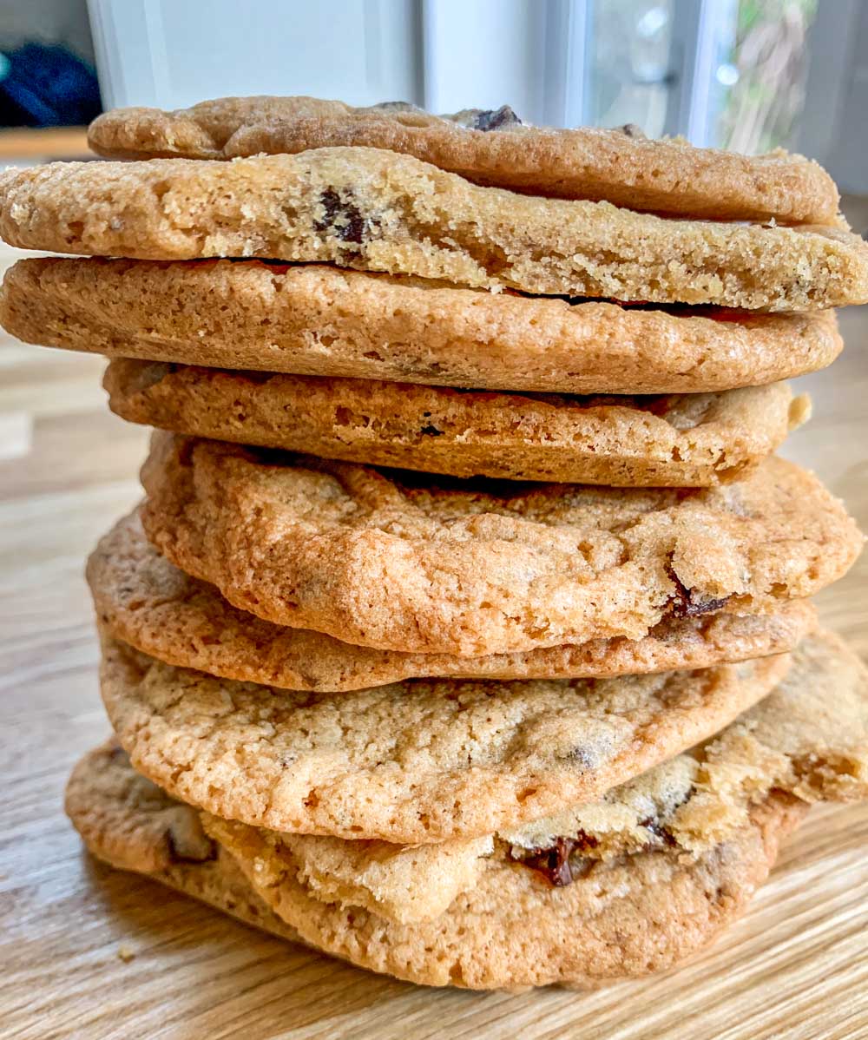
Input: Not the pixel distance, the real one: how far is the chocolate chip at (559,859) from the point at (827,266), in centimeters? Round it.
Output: 8 centimeters
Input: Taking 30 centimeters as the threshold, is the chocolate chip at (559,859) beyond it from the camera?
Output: no
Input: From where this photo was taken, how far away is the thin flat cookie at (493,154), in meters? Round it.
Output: 0.15 meters
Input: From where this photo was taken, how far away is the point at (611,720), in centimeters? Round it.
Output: 17 centimeters
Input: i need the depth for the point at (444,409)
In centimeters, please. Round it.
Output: 15 centimeters
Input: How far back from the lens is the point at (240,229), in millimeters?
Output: 143 millimeters
